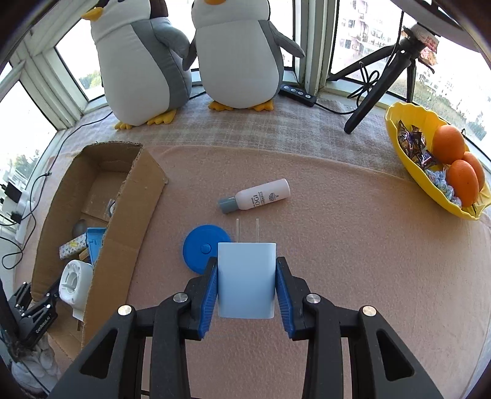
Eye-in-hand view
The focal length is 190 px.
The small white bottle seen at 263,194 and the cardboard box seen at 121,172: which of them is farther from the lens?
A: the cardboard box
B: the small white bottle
A: the cardboard box
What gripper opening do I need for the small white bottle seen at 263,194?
0.8in
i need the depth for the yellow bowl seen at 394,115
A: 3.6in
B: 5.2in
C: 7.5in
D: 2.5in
C: 7.5in
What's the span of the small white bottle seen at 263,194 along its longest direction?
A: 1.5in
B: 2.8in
B: 2.8in
